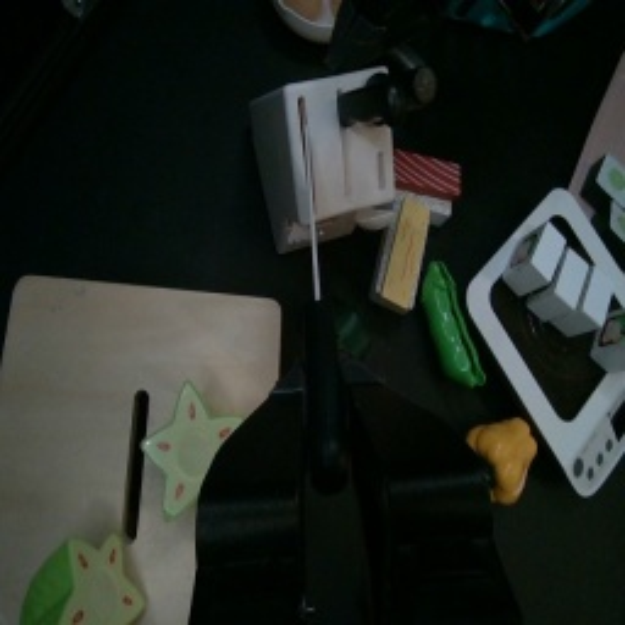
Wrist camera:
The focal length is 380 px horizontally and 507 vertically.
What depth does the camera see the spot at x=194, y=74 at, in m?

0.339

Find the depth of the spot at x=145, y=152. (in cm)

32.1

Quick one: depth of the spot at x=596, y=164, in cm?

37.5

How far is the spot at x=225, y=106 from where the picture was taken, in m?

0.339

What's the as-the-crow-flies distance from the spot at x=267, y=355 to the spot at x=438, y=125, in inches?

10.3

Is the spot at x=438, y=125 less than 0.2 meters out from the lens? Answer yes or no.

no

